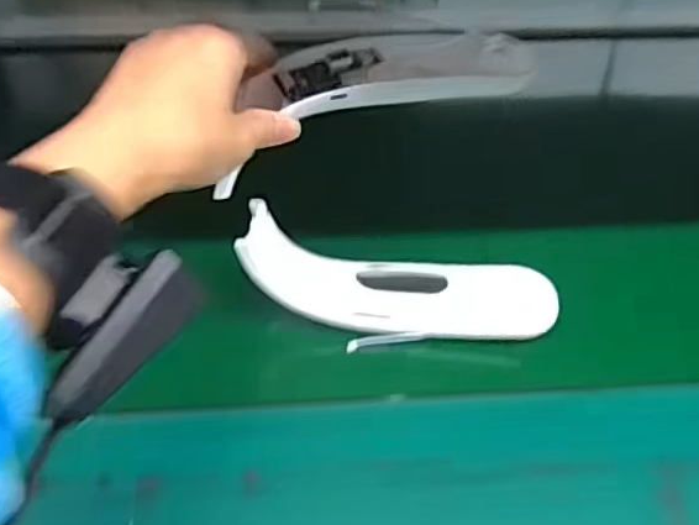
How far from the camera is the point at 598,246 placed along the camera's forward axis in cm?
99.5

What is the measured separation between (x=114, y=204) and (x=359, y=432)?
1.225ft

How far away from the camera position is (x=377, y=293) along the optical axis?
0.436 m

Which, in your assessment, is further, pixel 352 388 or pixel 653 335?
pixel 653 335

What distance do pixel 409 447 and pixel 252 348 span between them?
0.489ft

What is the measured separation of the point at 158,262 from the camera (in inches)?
10.79

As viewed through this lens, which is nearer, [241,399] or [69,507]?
[69,507]

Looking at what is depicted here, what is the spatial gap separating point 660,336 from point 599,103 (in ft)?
1.125

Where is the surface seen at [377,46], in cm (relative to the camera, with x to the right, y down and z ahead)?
(1.6, -12.2, 37.7)

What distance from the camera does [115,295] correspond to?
26.2 cm

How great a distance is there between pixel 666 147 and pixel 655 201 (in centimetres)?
7.8

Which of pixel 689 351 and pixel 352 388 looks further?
pixel 689 351

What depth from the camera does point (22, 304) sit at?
0.734 ft

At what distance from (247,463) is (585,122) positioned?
706 mm

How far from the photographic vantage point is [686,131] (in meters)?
0.887

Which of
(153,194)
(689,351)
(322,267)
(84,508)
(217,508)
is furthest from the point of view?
(689,351)

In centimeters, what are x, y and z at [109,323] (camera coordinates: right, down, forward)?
(-8.8, 2.1, 26.1)

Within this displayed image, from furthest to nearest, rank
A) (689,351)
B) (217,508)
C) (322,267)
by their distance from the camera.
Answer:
(689,351) > (217,508) > (322,267)

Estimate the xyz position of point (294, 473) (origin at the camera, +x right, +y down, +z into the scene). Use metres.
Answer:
(-0.042, 0.162, 0.559)

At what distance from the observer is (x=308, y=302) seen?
1.386 feet

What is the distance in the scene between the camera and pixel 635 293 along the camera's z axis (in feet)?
3.154

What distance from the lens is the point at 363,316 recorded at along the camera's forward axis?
1.408 ft

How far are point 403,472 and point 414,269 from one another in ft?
0.676
